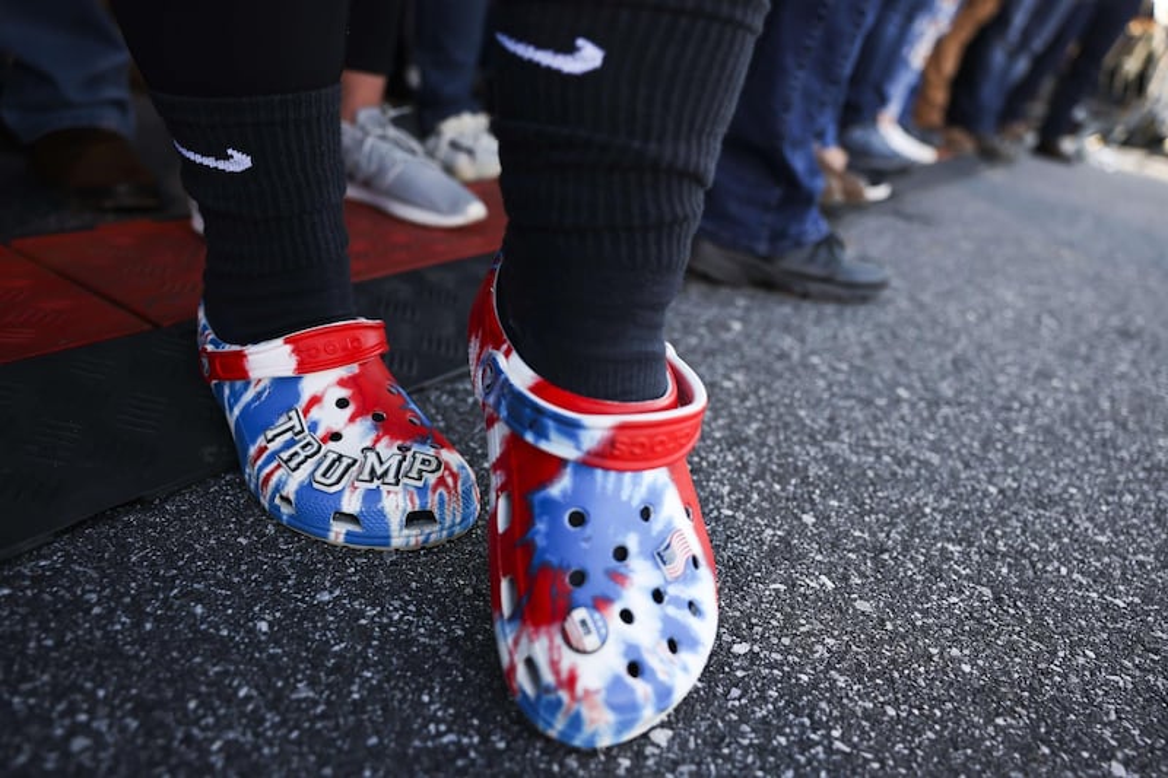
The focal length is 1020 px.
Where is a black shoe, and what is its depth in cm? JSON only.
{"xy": [793, 270], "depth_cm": 112.7}
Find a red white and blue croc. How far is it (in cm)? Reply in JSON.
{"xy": [593, 545], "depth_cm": 51.4}
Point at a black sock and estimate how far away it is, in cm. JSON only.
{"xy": [266, 209], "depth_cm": 59.4}
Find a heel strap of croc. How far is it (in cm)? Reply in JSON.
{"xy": [597, 428], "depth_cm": 50.8}
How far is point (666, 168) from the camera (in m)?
0.491
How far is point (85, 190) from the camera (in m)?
1.032
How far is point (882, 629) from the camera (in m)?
0.604
